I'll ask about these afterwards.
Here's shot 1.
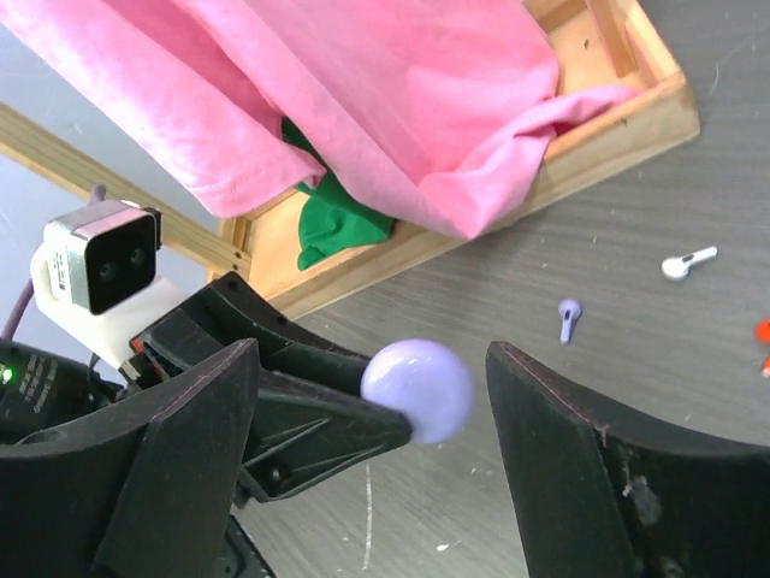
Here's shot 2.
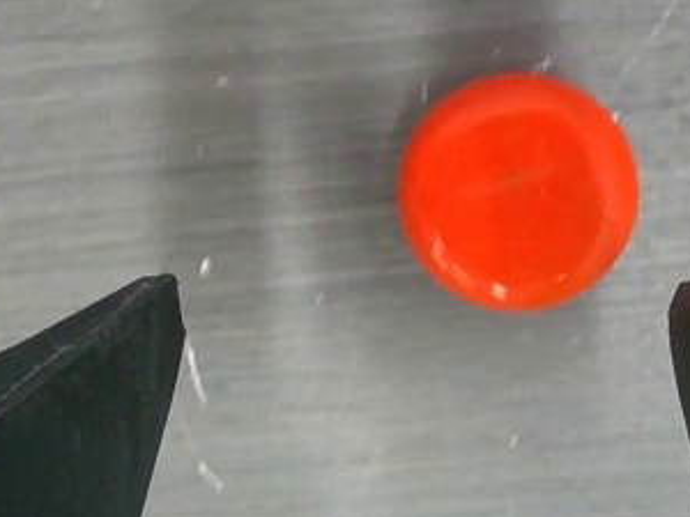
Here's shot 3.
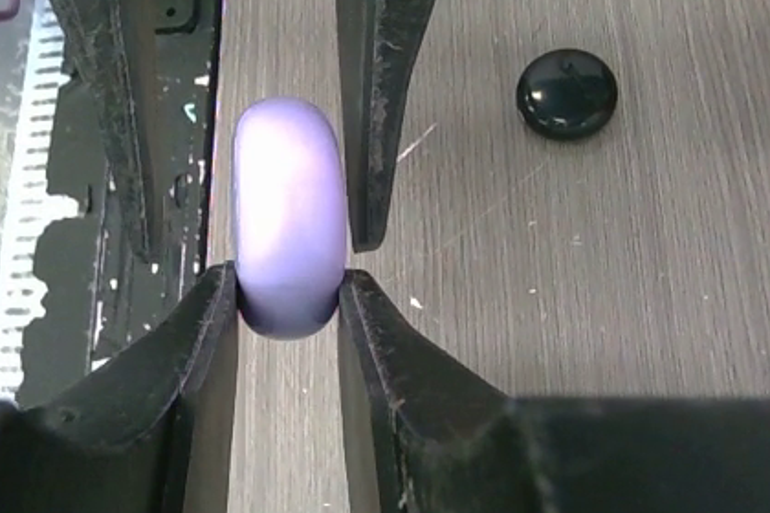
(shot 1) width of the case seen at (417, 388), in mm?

34

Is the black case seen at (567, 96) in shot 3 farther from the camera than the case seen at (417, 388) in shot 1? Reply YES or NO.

YES.

